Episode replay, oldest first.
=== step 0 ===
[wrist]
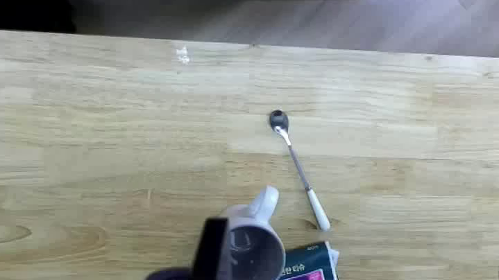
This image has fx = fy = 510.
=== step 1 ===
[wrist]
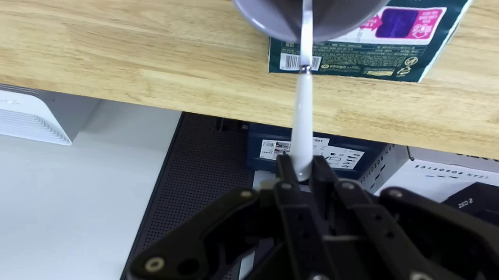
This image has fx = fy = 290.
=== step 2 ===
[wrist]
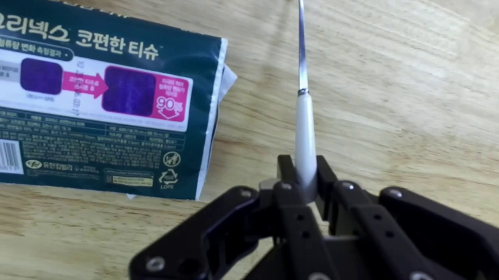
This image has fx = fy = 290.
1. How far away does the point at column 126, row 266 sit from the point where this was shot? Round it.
23 cm
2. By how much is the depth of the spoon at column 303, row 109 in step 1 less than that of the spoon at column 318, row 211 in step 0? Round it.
52 cm
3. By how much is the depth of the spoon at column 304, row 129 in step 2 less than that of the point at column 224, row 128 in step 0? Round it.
49 cm
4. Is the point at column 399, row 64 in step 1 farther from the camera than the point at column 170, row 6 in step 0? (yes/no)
no
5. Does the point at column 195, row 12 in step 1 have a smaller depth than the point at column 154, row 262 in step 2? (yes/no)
no
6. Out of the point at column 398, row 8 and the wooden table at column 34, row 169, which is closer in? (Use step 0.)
the wooden table at column 34, row 169
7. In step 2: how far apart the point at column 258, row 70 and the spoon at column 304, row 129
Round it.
7 cm
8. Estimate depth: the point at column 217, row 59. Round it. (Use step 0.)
65 cm
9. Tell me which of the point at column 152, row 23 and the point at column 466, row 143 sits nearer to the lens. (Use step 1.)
the point at column 152, row 23
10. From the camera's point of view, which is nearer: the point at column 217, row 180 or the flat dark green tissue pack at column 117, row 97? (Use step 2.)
the flat dark green tissue pack at column 117, row 97
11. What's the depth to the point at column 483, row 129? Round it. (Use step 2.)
27 cm
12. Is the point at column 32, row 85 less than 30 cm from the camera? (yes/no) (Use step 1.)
no
